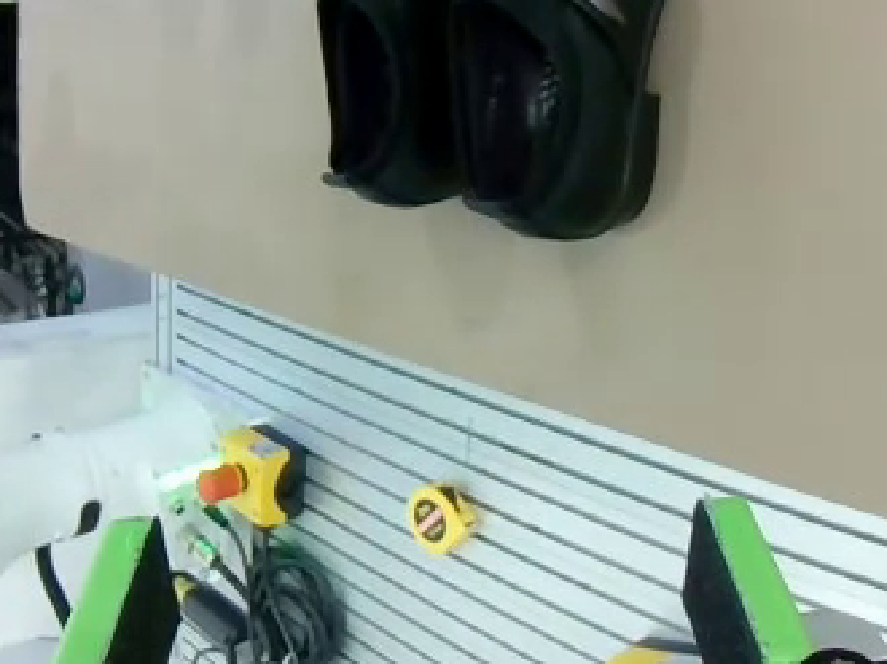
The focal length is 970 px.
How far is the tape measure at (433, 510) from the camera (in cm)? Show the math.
Physical size: about 6.1 cm
Edges: (417, 490), (462, 544)
Size in the image = sqrt((462 - 417)^2 + (544 - 490)^2) = 70 px
Distance from the camera = focal length * physical size / size in the image = 970 * 6.1 / 70 = 84.5 cm
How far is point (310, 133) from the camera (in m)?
0.694
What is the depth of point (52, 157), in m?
1.013
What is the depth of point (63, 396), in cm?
208.7
